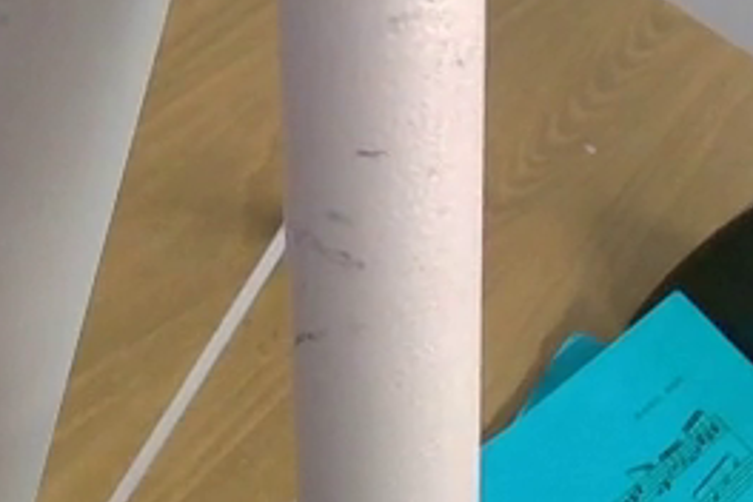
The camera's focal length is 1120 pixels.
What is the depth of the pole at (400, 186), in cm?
7.0
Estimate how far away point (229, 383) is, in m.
0.337
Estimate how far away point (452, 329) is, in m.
0.073
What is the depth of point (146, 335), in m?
0.339
